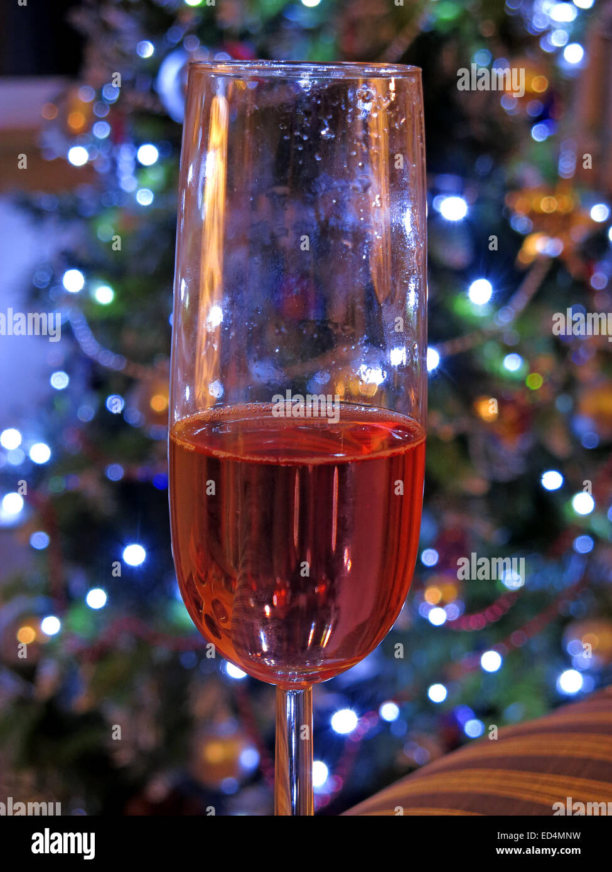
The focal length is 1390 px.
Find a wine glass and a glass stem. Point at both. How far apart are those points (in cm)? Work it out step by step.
Wine glass: pixel (300, 375), depth ≈ 29.9 cm
Glass stem: pixel (294, 753), depth ≈ 29.5 cm
Gap across the image ≈ 8.0 cm
Depth gap = 29.9 - 29.5 = 0.4 cm
Distance = √(gap across the image² + depth gap²) = √(8.0² + 0.4²) = 8.0 cm
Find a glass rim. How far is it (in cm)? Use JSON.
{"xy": [303, 69], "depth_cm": 27.9}
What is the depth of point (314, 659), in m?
0.294
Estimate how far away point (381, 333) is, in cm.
29.1
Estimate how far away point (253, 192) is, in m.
0.285
